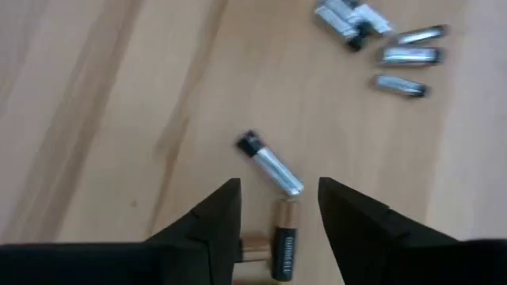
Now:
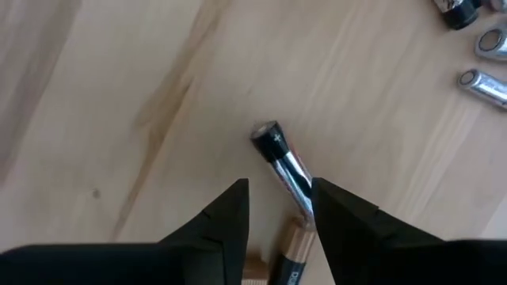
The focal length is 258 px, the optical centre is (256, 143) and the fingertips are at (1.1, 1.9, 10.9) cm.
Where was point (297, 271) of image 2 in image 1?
[290, 236]
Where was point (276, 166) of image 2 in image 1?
[255, 159]
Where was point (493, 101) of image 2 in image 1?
[399, 92]
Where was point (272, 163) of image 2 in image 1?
[252, 158]
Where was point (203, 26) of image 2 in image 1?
[193, 78]
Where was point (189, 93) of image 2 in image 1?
[190, 122]
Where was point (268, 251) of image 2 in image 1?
[267, 231]
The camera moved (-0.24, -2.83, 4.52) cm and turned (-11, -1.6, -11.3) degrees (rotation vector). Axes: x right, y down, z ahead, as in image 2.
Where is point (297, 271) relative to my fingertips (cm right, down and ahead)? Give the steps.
Match in image 1: (290, 236)
Lens distortion: small
Corrected for the turn = (290, 236) rotated by (11, 1.6, 11.3) degrees = (282, 189)
Disparity in y = 189 - 271 = -82 px
Pixels from centre = 189 - 143 = 46 px
Depth = (focal length × move down - pixels from centre × move ahead) / disparity = (258 × (-2.83) - 46 × 4.52) / (-82) = (-730.14 - 207.92) / (-82) = -938.06 / (-82) = 11.4 cm
Right of the camera = (x - centre x) × depth / focal length = (297 - 256) × 11.4 / 258 = 1.8 cm
Down from the camera = (y - centre y) × depth / focal length = (271 - 143) × 11.4 / 258 = 5.7 cm
From the fingertips = (right, down, depth) - fingertips = (1.8, 5.7, 11.4) - (1.1, 1.9, 10.9) = (0.7, 3.8, 0.5) cm
Between the fingers? no
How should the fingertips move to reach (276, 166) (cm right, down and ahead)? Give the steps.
Match in image 1: (255, 159)
Lens distortion: small
Corrected for the turn = (255, 159) rotated by (11, 1.6, 11.3) degrees = (264, 110)
Disparity in y = 110 - 166 = -56 px
Pixels from centre = 110 - 143 = -33 px
Depth = (focal length × move down - pixels from centre × move ahead) / disparity = (258 × (-2.83) - (-33) × 4.52) / (-56) = (-730.14 - (-149.16)) / (-56) = -580.98 / (-56) = 10.4 cm
Right of the camera = (x - centre x) × depth / focal length = (276 - 256) × 10.4 / 258 = 0.8 cm
Down from the camera = (y - centre y) × depth / focal length = (166 - 143) × 10.4 / 258 = 0.9 cm
From the fingertips = (right, down, depth) - fingertips = (0.8, 0.9, 10.4) - (1.1, 1.9, 10.9) = (-0.3, -1.0, -0.5) cm
Between the fingers? maybe
